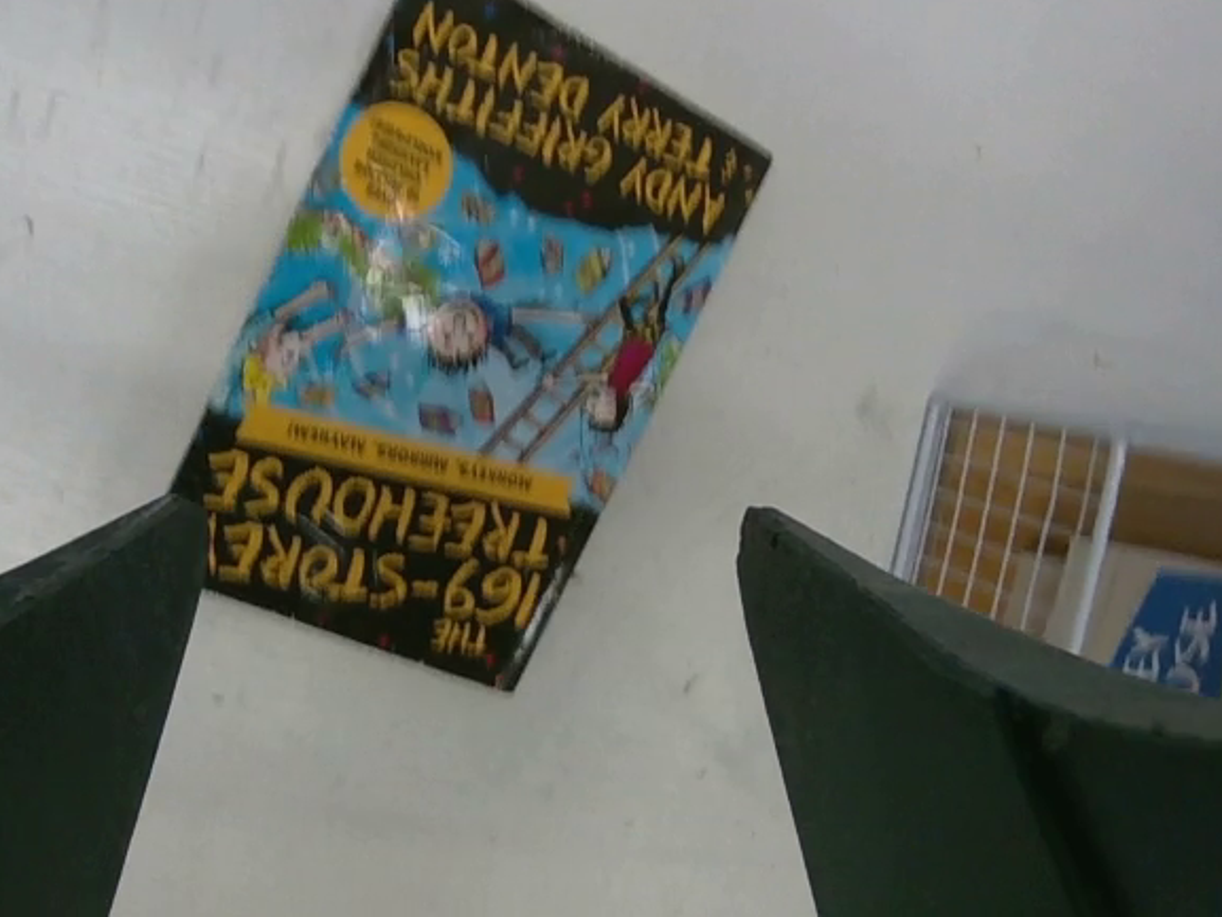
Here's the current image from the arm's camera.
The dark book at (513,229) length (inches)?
roughly 7.7 in
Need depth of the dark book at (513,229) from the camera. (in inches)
roughly 11.0 in
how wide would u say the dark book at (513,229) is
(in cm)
roughly 12.7 cm
